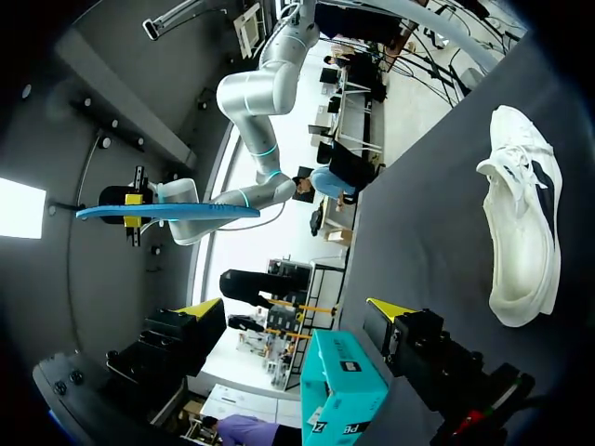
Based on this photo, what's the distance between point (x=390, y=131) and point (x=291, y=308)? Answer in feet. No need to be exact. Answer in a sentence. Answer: It comes to 10 feet.
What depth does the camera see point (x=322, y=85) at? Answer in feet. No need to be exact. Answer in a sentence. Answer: It's roughly 12 feet from the lens.
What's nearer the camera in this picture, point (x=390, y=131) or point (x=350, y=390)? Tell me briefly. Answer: Closer: point (x=350, y=390)
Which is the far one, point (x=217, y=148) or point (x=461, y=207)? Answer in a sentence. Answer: Point (x=217, y=148) lies farther out.
